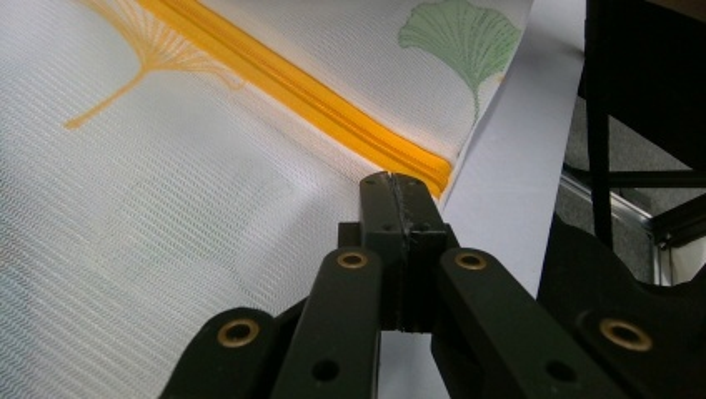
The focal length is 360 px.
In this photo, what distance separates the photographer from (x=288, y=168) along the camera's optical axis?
11.0 centimetres

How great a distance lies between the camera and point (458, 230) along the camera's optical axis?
115 mm

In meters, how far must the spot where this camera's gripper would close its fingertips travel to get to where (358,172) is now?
0.014

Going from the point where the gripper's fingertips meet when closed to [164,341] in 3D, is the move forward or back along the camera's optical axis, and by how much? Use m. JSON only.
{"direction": "back", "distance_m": 0.031}

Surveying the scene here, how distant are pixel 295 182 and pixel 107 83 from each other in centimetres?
6.2

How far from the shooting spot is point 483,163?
0.134 meters

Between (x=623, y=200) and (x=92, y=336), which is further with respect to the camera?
(x=623, y=200)

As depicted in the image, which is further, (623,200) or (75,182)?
(623,200)

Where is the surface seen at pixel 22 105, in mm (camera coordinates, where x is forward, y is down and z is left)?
(94, -25, 87)

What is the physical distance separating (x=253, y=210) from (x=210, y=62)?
56mm

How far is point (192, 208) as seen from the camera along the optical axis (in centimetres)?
9.6

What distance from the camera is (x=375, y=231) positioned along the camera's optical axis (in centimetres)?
6.7

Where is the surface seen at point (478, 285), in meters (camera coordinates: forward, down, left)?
(0.055, 0.013, -0.019)

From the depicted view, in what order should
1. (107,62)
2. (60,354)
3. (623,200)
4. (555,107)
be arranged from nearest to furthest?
(60,354), (107,62), (555,107), (623,200)

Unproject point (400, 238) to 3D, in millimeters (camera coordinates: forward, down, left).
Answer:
(66, 7, -9)

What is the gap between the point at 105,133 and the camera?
9.8 cm

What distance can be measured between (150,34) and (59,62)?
0.028 m

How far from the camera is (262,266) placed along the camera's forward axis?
0.094 meters

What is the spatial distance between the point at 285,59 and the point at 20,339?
10.7cm

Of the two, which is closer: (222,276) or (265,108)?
(222,276)

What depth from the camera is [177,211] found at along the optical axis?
0.094 metres

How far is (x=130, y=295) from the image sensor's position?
83 mm

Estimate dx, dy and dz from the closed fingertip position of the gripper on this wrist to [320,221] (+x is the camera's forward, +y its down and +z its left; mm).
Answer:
(-7, 4, 19)

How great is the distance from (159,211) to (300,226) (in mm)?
37

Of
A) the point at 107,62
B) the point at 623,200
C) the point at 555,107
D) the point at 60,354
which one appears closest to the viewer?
the point at 60,354

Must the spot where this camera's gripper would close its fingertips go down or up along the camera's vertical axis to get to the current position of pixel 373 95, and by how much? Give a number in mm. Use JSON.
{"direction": "up", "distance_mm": 40}

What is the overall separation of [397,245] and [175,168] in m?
0.068
